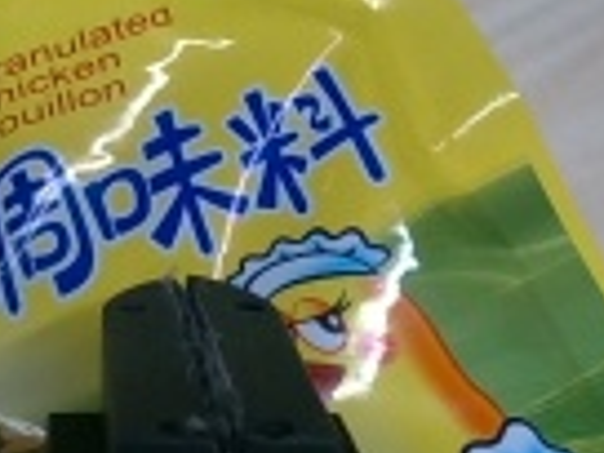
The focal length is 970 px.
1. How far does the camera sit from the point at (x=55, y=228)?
Estimated at 111mm.
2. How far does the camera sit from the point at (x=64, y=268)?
Estimated at 109mm.
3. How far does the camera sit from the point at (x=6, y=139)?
Estimated at 116mm.
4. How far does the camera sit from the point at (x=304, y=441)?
Estimated at 77mm.
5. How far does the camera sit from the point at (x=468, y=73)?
Estimated at 143mm.
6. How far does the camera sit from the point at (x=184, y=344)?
Estimated at 92mm.
